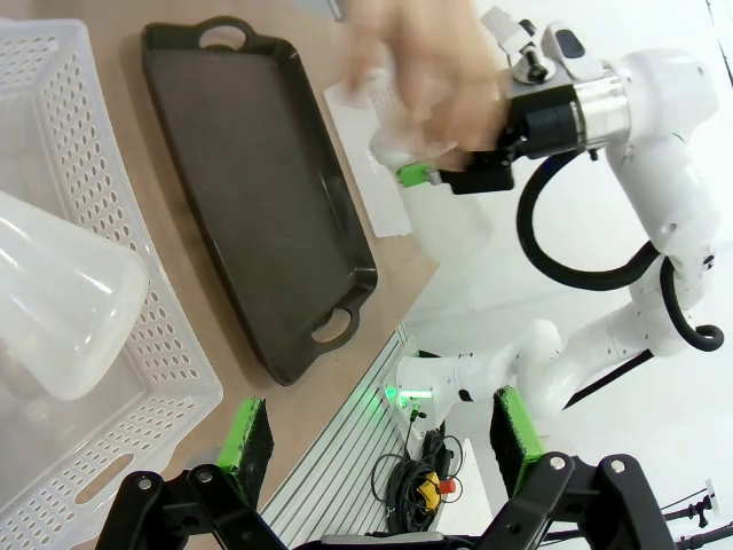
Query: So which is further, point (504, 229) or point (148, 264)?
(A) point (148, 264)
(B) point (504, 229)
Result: B
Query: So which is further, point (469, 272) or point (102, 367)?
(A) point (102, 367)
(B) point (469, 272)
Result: B
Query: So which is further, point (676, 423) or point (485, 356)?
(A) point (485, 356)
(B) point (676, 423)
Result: B
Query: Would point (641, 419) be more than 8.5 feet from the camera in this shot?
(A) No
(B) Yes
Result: A
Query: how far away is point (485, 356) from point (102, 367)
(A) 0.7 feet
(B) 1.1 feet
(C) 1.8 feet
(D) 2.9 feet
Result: D
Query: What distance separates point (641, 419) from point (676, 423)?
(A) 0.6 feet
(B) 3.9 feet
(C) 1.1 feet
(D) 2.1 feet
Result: A
